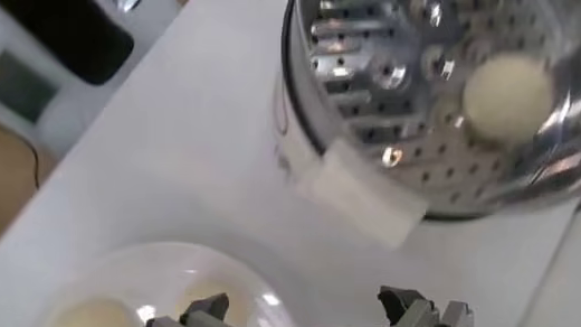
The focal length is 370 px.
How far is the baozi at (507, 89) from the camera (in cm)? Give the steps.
Real size: about 8.1 cm
Edges: (507, 53), (507, 145)
Apparent size = 145 - 53 = 92 px
Distance = focal length * real size / apparent size = 370 * 8.1 / 92 = 32.6 cm
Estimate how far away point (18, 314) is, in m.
0.401
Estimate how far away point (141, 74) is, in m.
0.450
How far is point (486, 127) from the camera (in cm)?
32.5
